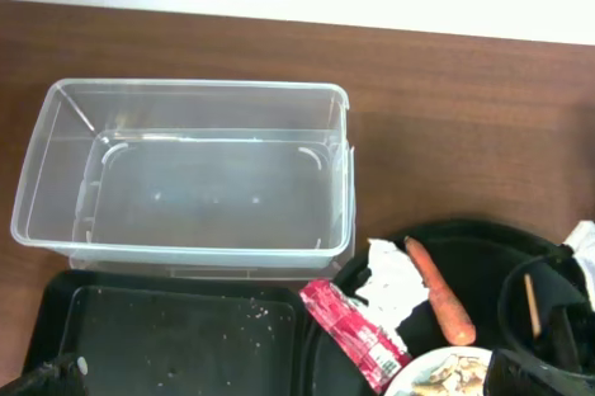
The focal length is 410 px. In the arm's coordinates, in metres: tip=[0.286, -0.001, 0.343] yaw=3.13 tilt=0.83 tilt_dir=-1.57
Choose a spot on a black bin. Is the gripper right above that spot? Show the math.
Black bin: pixel (187, 368)
Where the gripper would land: (290, 386)
Offset right in the picture ≈ -0.109 m
Offset up in the picture ≈ 0.017 m
Picture right, in the arm's axes = (cos(yaw), sin(yaw)) = (cos(3.13), sin(3.13)) = (-1.000, 0.012)
Picture up, in the arm's axes = (-sin(yaw), cos(yaw)) = (-0.012, -1.000)
Move = offset right · picture right + offset up · picture up = -0.109 · (-1.000, 0.012) + 0.017 · (-0.012, -1.000) = (0.109, -0.018) m
New position = tip + move = (0.286, -0.001) + (0.109, -0.018) = (0.395, -0.019) m
Length of the move = √(0.109² + (-0.018)²) = 0.110 m
Lined up (within 0.02 m)? 0.110 ≥ 0.02, so no
